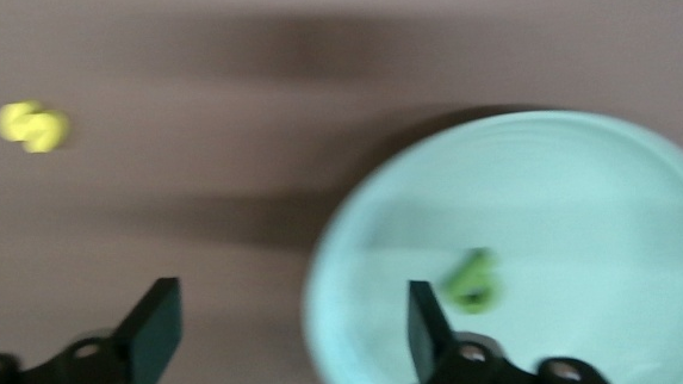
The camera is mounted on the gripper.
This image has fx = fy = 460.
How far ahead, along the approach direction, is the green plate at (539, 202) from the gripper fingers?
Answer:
5.9 cm.
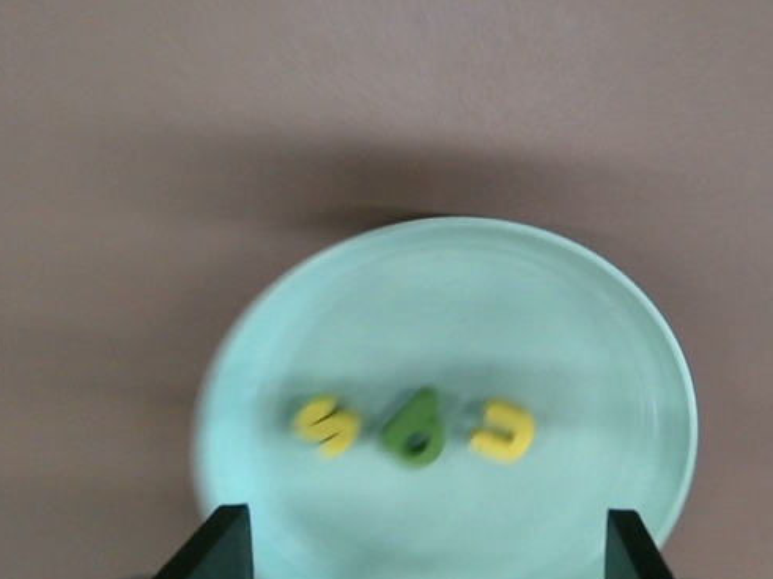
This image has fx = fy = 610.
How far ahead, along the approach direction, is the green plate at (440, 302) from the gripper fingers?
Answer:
9.8 cm.
